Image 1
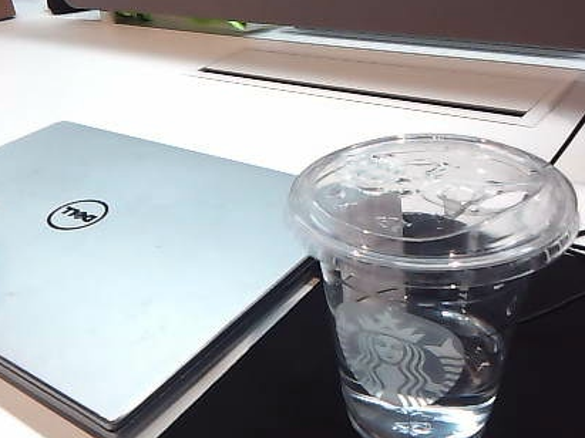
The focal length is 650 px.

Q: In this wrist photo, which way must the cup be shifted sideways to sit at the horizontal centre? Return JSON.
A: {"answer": "left"}
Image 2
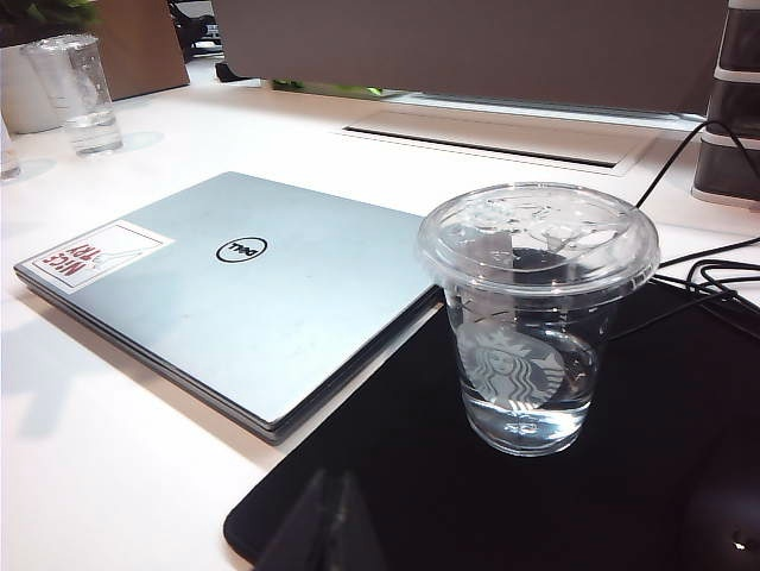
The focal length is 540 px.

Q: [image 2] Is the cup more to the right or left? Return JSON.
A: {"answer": "right"}
